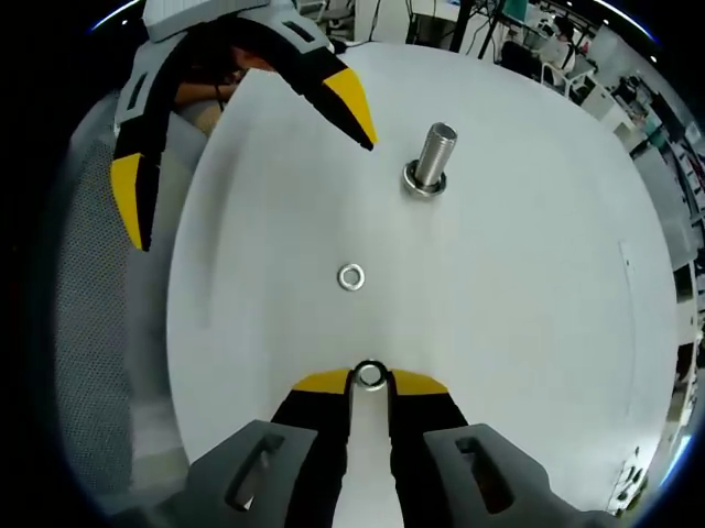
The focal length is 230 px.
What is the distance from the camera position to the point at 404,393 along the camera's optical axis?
0.269 feet

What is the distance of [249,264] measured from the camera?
16.6 cm

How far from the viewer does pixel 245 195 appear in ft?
0.603

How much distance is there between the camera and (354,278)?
164mm

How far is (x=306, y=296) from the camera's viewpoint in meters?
0.160

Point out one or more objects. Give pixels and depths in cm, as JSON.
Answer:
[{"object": "large bolt", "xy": [432, 160], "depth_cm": 14.3}, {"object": "loose washer", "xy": [351, 275], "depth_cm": 16.5}]

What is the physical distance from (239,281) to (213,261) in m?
0.034

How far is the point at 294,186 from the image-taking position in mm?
186

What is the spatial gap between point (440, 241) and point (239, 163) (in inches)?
8.03

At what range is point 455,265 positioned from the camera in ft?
0.552

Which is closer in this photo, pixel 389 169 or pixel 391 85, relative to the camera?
pixel 389 169

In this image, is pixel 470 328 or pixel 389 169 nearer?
pixel 470 328

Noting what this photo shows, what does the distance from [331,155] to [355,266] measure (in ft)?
0.360

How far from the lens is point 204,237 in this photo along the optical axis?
0.172 metres

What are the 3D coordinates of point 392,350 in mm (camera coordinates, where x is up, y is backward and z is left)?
(-55, -151, -22)

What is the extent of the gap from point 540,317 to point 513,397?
7.3 cm

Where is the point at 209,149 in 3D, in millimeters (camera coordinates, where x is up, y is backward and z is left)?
(141, -204, 176)
